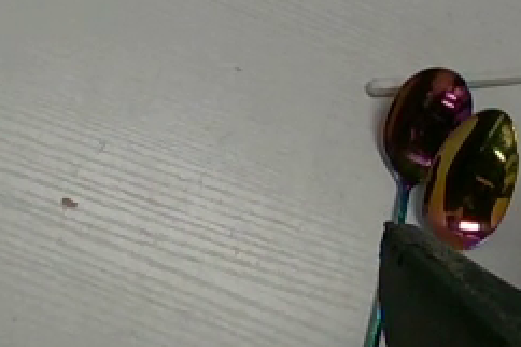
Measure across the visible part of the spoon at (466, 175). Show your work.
True size ≈ 3.5 cm
Endpoints: (434, 166), (510, 189)
Size in pixels = √((510 − 434)² + (189 − 166)²) = 79 px
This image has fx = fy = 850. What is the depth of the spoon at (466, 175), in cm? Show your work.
Depth = focal length × true size ÷ size in pixels = 850 × 3.5 ÷ 79 = 37.7 cm
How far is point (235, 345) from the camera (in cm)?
36.7
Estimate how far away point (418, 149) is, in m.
0.389
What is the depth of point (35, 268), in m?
0.360
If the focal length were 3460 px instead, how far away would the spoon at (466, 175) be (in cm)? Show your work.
Depth = focal length × true size ÷ size in pixels = 3460 × 3.5 ÷ 79 = 153.3 cm
